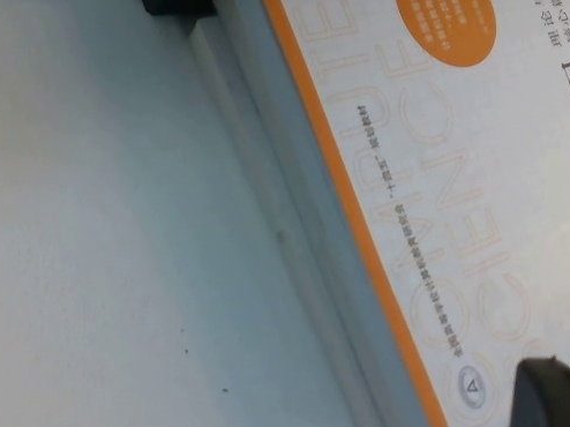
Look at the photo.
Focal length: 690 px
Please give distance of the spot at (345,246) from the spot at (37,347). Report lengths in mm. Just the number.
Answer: 108
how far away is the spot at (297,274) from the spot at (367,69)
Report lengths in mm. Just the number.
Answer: 83
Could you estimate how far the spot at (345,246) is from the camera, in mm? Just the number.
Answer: 244
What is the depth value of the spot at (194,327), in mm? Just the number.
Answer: 255
